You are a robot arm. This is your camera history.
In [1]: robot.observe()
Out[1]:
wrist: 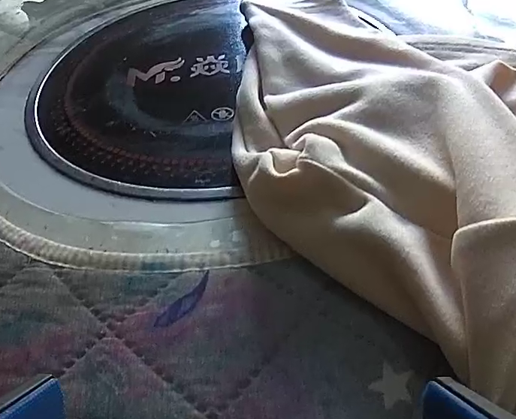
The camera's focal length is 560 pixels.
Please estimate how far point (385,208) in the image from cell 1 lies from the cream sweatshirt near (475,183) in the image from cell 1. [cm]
Around 3.6 centimeters.
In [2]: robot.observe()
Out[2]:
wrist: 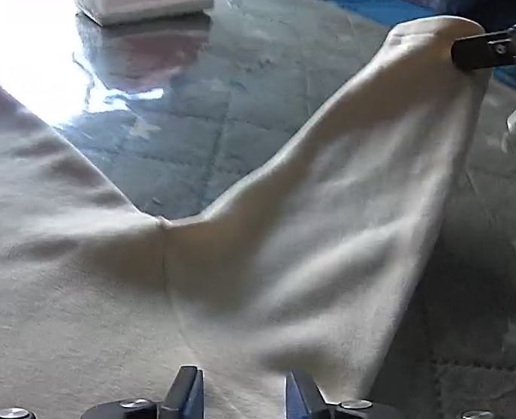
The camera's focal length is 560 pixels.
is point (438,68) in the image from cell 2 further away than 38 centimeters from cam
Nope.
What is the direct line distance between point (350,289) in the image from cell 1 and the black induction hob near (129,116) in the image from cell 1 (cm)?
Around 17.0 centimeters.
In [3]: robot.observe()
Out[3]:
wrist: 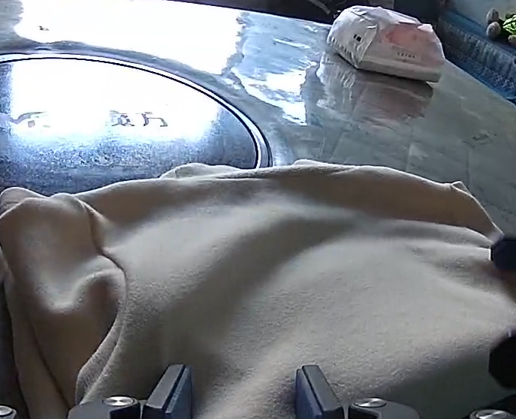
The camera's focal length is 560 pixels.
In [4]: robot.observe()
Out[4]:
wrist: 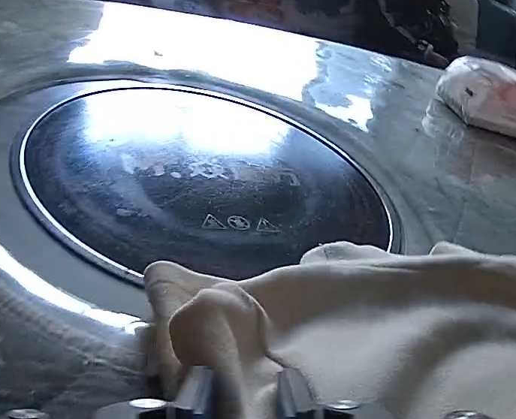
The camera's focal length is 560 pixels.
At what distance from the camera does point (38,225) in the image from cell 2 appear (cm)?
Around 23.8 centimeters.
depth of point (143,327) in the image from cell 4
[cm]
Around 21.9 centimeters.
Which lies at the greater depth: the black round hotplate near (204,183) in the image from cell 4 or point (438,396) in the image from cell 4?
The black round hotplate near (204,183) in the image from cell 4.
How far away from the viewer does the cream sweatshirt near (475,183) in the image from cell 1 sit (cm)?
Around 18.8 centimeters.
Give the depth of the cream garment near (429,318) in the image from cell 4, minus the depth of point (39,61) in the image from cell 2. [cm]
-17.0 centimeters.
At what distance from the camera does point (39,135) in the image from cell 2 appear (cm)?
Around 29.4 centimeters.
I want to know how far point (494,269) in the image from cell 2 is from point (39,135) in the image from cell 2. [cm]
Around 25.3 centimeters.
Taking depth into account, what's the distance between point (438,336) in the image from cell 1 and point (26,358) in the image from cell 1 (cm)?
Around 15.0 centimeters.
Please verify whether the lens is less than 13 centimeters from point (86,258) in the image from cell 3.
Nope.
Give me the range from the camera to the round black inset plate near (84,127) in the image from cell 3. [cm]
Around 33.6 centimeters.
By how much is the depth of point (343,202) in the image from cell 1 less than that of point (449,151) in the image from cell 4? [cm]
27.6 centimeters.
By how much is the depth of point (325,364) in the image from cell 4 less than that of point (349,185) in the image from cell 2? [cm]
6.3 centimeters.
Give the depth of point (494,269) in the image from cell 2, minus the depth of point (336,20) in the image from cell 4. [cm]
-170.3 centimeters.
